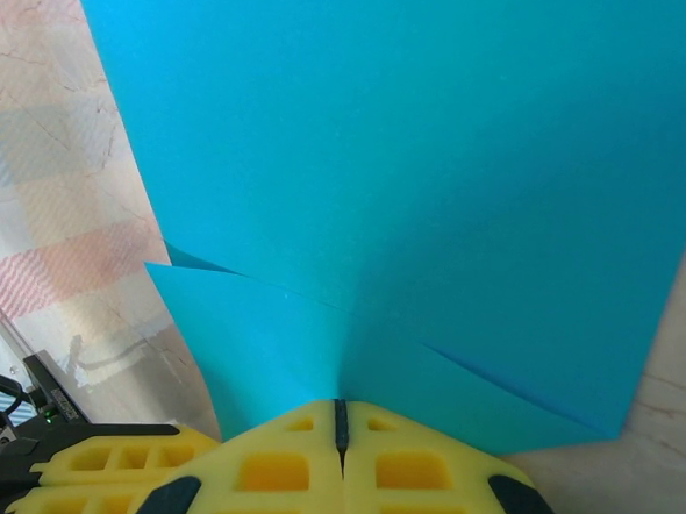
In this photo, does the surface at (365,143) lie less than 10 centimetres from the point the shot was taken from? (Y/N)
Y.
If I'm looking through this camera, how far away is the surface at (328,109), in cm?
7 centimetres.
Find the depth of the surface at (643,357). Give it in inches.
2 inches.
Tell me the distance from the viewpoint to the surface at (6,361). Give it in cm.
59 centimetres.
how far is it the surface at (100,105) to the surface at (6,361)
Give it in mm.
626 millimetres.
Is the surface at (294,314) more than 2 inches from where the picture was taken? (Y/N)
Y.
